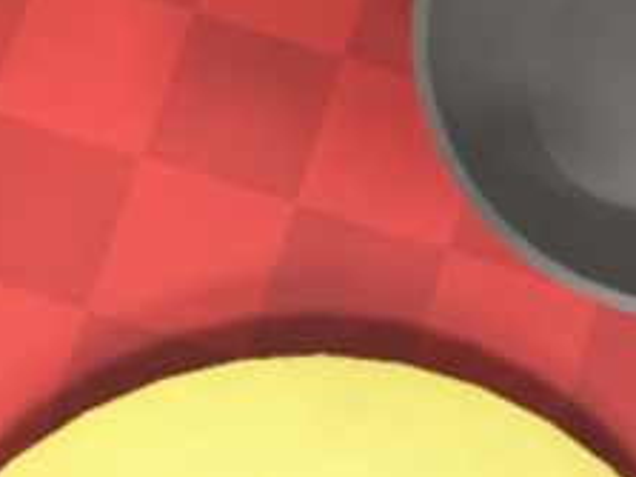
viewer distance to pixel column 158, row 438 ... 0.221 m
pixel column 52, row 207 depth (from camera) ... 0.243 m
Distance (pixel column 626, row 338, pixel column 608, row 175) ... 0.037 m
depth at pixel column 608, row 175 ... 0.229 m
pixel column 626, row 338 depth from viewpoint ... 0.228 m
